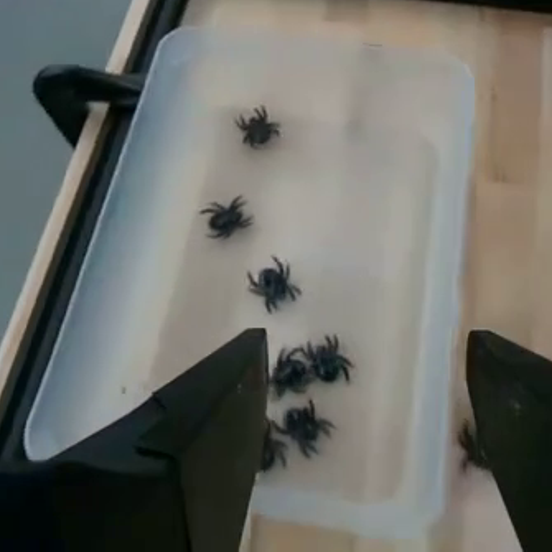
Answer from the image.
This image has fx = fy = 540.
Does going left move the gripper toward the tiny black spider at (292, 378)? Yep
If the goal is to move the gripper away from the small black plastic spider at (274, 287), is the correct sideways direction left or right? right
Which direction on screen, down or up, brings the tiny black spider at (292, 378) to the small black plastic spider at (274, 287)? up
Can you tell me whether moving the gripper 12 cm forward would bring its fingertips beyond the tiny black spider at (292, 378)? Nope
